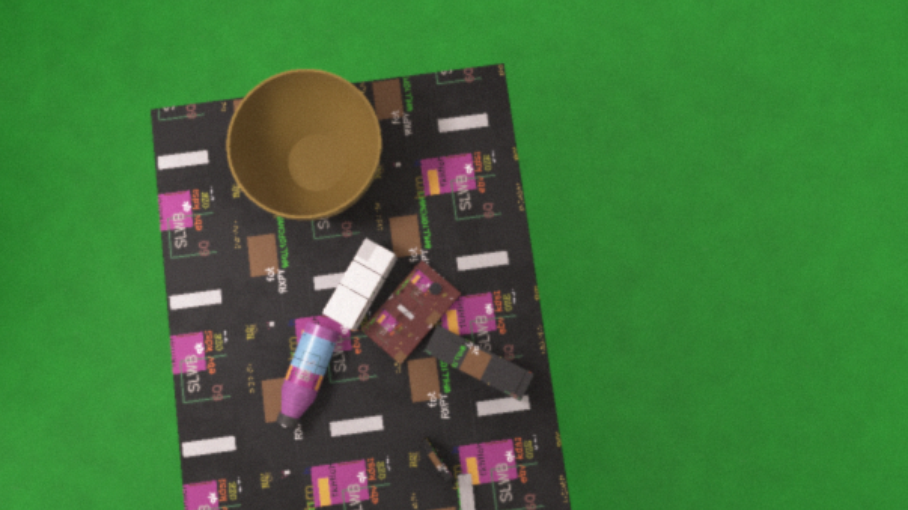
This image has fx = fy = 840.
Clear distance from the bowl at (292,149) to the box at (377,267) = 48 mm
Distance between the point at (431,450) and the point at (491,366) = 137 mm
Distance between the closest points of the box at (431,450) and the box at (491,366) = 99 mm
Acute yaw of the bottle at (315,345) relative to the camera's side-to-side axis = 70 deg
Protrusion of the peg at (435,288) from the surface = 8 mm
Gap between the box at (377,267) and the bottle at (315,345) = 12 mm
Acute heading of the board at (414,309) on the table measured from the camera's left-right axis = 49 deg
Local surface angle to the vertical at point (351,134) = 44 deg
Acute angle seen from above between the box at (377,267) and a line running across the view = 61 deg
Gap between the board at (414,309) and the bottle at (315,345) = 29 mm
